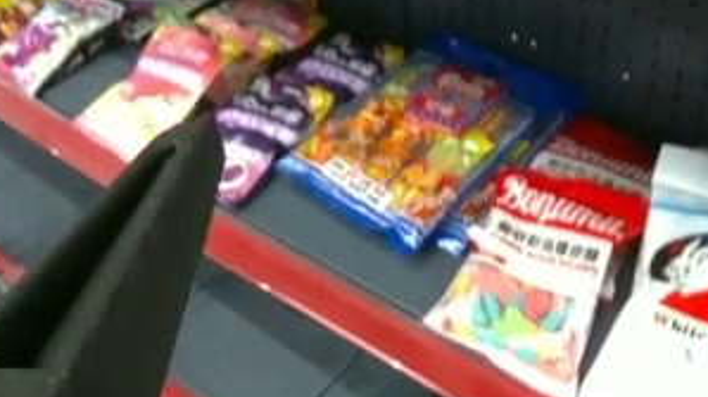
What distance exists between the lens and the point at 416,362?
2.008 feet

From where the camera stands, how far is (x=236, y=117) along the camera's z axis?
776 millimetres

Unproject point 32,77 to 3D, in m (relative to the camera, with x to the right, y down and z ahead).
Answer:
(-0.336, -0.129, 0.880)

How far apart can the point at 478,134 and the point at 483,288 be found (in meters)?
0.162

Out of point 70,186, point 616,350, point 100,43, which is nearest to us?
point 616,350

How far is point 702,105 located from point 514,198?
0.652 ft

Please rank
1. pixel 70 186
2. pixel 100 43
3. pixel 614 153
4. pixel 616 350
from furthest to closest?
pixel 70 186
pixel 100 43
pixel 614 153
pixel 616 350

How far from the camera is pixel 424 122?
0.715 metres

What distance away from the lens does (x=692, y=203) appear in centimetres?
58.2

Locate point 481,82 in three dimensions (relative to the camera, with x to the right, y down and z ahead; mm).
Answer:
(125, -112, 742)

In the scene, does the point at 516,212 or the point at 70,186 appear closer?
the point at 516,212

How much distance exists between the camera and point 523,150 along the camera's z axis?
69.5cm

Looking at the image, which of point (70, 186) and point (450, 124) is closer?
point (450, 124)

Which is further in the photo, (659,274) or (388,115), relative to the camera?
(388,115)

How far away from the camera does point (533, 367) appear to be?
556 millimetres

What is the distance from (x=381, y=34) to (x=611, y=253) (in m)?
0.420

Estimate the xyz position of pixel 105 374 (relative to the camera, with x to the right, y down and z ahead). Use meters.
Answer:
(-0.027, 0.019, 0.091)

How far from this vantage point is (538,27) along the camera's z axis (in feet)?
2.378

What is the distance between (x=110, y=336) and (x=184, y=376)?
103.3 cm

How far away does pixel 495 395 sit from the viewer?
571 mm

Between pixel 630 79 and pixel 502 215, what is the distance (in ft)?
0.642

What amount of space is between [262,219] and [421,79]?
0.204 metres

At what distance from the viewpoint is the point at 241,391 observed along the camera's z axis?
1060mm
